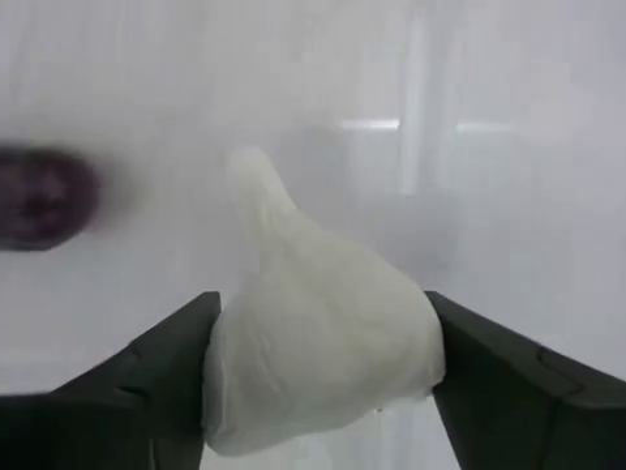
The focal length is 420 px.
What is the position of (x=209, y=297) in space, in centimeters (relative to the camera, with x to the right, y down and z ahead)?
(-2.6, 1.5, 10.3)

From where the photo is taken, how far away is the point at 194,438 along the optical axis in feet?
0.284

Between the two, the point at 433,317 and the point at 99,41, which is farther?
the point at 99,41

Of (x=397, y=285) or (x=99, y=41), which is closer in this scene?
(x=397, y=285)

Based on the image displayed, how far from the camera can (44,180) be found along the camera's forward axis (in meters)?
0.130

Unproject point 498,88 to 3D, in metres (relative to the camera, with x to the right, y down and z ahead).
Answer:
(0.066, -0.052, 0.155)

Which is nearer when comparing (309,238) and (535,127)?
(309,238)

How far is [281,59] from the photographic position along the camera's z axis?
0.152 m

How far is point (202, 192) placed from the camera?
0.159 metres

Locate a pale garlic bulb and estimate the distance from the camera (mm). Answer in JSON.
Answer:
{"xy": [313, 342], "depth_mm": 80}

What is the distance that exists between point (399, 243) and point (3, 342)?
168mm

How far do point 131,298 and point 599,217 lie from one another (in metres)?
0.181

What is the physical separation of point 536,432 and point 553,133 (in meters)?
0.123

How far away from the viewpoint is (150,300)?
0.165 meters

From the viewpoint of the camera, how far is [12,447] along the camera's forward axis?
3.4 centimetres

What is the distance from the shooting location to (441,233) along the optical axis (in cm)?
16.3

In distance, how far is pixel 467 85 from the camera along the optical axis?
0.508 feet

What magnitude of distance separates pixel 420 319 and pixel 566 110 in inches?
4.60
